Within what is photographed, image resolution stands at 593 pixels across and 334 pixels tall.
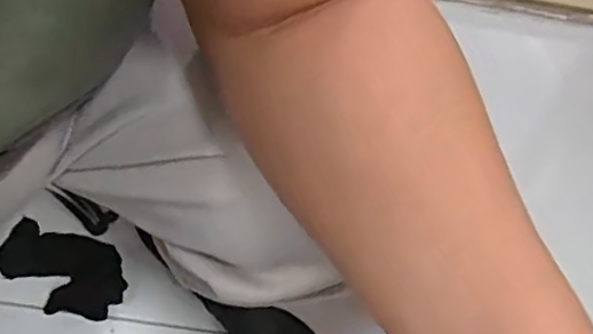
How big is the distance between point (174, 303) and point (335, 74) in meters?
0.521

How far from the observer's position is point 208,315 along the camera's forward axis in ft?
2.417

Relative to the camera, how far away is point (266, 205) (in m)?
0.351

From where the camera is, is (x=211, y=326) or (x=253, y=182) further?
(x=211, y=326)

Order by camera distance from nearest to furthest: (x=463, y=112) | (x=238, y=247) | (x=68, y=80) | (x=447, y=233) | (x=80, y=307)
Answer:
1. (x=447, y=233)
2. (x=463, y=112)
3. (x=68, y=80)
4. (x=238, y=247)
5. (x=80, y=307)

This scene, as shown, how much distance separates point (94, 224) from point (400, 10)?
556 mm

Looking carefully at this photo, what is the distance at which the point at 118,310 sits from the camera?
0.726 m

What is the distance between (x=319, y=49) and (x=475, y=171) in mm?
80

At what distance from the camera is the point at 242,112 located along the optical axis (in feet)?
0.993

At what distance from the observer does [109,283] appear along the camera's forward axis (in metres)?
0.734

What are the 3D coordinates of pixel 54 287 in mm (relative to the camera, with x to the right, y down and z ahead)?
(-271, 135, 736)

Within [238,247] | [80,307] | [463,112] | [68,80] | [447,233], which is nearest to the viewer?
[447,233]

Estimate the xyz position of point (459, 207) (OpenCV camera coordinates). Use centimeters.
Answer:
(6.1, 1.5, 25.3)

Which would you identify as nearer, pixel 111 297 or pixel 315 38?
pixel 315 38

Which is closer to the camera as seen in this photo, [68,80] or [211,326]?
[68,80]

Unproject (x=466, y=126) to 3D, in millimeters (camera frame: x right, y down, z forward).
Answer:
(68, -16, 273)

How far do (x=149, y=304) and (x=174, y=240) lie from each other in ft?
1.126

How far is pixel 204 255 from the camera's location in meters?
0.413

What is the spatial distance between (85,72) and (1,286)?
1.655 ft

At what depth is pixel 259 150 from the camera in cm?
30.2

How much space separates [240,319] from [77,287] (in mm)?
187

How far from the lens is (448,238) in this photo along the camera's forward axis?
0.815 feet

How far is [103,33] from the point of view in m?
0.309
